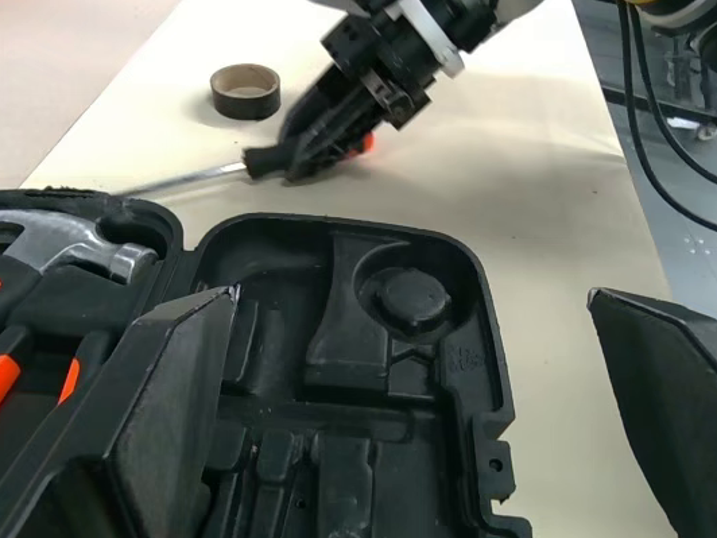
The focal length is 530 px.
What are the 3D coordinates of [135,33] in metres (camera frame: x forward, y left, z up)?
(0.462, 0.192, 0.203)

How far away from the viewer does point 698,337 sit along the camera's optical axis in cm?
7.2

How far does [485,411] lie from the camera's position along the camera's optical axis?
0.208 metres

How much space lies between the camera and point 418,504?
198 mm

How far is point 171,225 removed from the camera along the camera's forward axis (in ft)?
0.854

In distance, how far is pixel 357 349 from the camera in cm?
22.9

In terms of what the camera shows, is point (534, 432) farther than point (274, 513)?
Yes

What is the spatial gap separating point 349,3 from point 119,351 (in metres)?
0.258

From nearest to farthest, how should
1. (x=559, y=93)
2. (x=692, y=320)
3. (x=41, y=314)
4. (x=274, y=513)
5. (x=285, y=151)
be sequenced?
1. (x=692, y=320)
2. (x=274, y=513)
3. (x=41, y=314)
4. (x=285, y=151)
5. (x=559, y=93)

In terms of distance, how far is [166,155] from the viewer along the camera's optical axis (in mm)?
348

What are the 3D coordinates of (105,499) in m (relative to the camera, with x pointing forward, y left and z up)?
(0.059, 0.028, -0.026)

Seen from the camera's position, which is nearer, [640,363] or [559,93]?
[640,363]

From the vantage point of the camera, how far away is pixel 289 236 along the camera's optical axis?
0.268 metres

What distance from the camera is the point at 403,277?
0.263 metres

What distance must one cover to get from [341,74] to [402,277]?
0.419 feet

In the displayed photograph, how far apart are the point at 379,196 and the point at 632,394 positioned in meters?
0.258

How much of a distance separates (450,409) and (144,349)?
16.6 cm

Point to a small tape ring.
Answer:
[245, 91]
